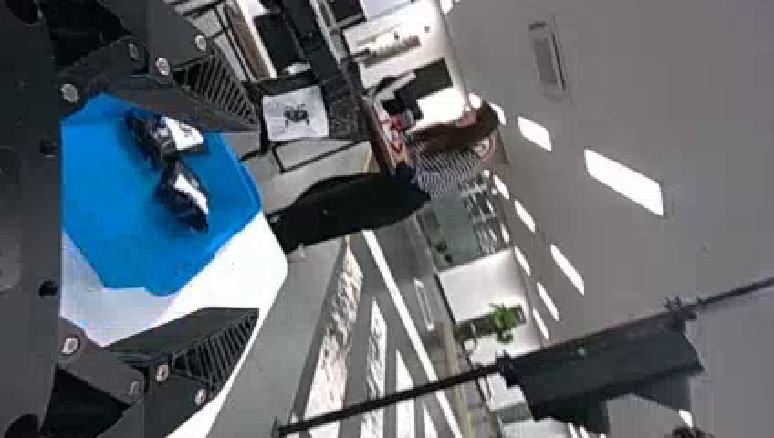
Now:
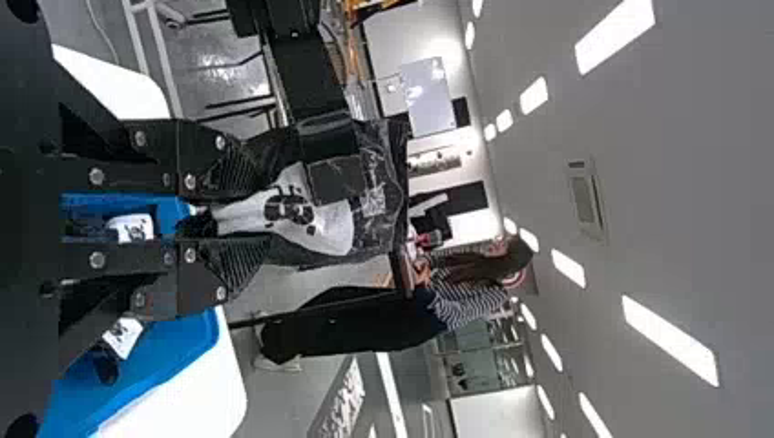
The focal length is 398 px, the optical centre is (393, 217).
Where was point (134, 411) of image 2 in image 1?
[216, 260]
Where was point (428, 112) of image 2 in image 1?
out of view
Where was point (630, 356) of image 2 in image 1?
[593, 204]
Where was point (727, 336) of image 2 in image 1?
[672, 170]
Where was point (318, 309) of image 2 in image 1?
[311, 200]
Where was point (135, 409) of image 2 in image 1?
[217, 259]
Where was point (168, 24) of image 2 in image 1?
out of view
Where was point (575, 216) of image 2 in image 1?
[537, 79]
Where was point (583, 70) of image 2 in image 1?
out of view
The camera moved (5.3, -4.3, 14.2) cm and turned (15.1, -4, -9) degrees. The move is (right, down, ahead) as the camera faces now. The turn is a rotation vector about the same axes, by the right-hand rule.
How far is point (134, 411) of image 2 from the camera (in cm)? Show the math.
Same point in image 1: (216, 260)
Lens distortion: small
With the camera's turn undone = (216, 260) rotated by (-15.1, 4, 9) degrees = (227, 341)
Parallax in x = 227 − 134 = 93 px
Pixels from centre = 227 − 393 = -166 px
Depth = (focal length × move right − pixels from centre × move ahead) ÷ parallax = (398 × 5.3 − (-166) × 14.2) ÷ 93 = (2109.4 − (-2357.2)) ÷ 93 = 4466.6 ÷ 93 = 48.0 cm
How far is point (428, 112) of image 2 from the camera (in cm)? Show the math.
Same point in image 1: out of view, so can't triangulate
Estimated depth ≈ 705.0 cm
